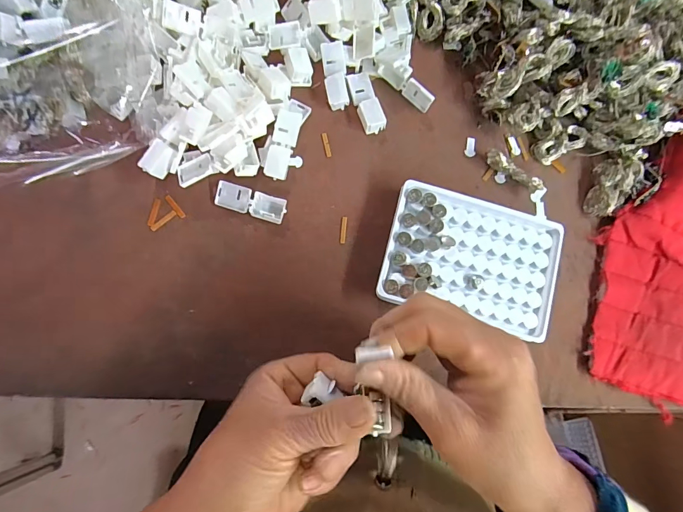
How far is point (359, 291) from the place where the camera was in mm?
307

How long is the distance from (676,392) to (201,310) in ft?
1.24

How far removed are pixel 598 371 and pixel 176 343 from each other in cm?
32.5

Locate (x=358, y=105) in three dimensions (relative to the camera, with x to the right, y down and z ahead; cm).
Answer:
(1.5, -12.9, 33.6)

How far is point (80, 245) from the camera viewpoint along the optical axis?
0.979 feet

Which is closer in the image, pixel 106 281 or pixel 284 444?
pixel 284 444

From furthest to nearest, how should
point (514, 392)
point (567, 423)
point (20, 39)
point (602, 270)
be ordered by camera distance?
point (567, 423), point (602, 270), point (20, 39), point (514, 392)

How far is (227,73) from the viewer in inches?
12.12

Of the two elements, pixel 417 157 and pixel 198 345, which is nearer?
pixel 198 345

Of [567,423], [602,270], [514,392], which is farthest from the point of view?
[567,423]

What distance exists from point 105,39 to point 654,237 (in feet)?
1.53

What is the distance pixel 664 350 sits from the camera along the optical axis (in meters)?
0.32

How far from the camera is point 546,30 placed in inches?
12.92

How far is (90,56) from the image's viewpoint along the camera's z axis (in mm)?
306

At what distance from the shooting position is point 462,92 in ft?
1.16

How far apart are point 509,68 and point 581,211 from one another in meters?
0.14

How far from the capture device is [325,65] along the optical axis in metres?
0.34

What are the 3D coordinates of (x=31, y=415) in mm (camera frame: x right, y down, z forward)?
(-721, 370, 912)

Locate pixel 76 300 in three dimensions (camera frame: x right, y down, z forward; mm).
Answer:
(-197, 33, 291)

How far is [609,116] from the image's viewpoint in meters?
0.34

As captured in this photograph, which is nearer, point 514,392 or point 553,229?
point 514,392

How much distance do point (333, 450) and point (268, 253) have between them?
154 mm

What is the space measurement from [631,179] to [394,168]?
0.20 meters
